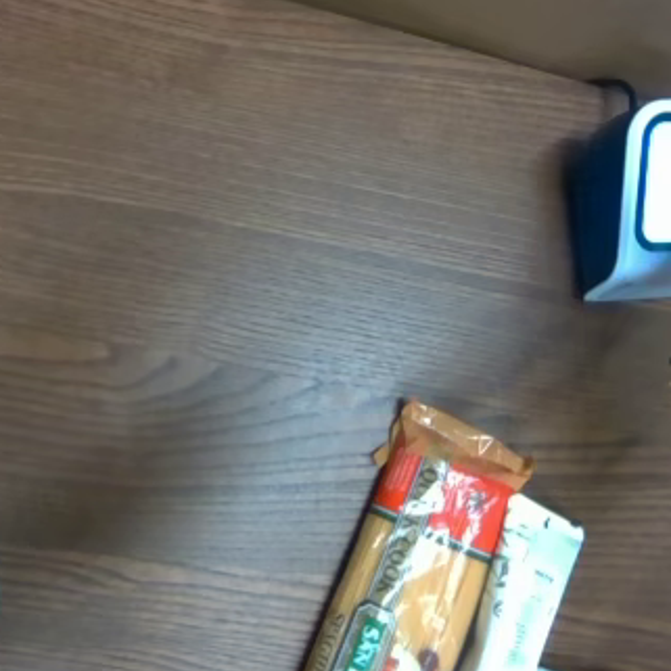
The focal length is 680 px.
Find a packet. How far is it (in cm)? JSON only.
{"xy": [394, 626], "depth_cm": 40.1}
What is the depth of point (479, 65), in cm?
49.7
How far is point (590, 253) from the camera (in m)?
0.468
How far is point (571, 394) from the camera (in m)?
0.479
